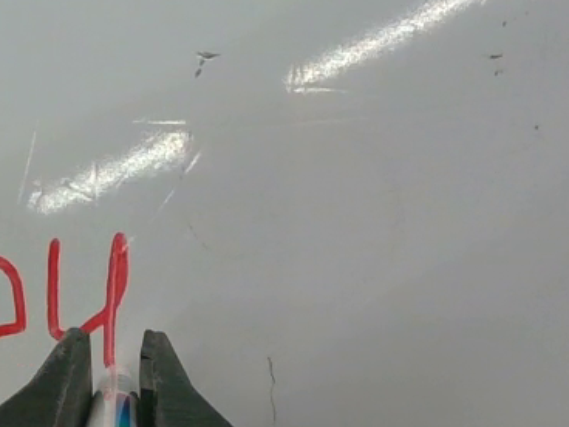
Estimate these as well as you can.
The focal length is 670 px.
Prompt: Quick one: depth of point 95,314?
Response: Around 7.0 inches.

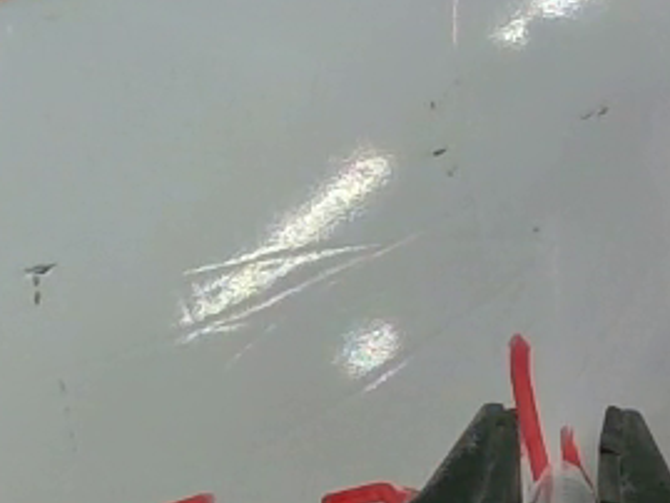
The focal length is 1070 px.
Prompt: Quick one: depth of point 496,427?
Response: Around 5.3 inches.

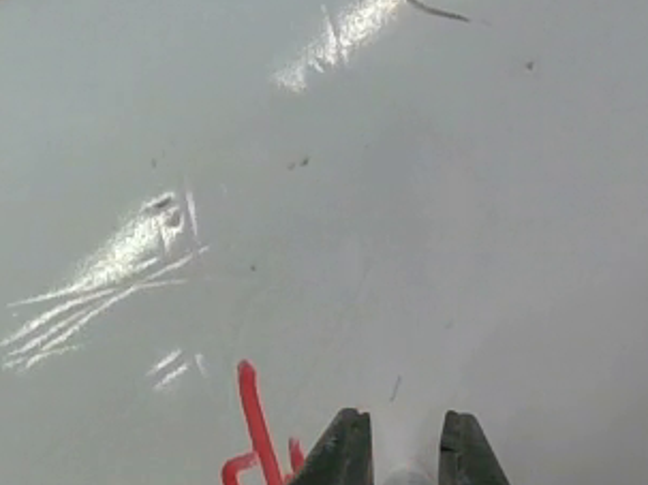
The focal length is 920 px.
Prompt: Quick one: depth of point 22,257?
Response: Around 7.2 inches.

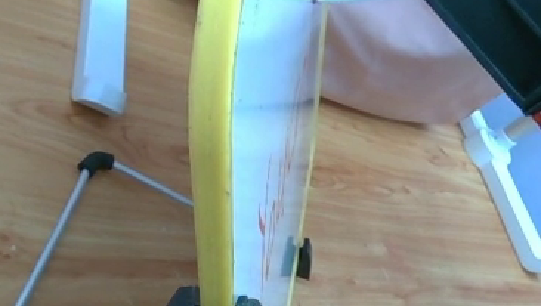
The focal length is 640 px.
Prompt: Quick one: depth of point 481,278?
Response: Around 25.5 inches.

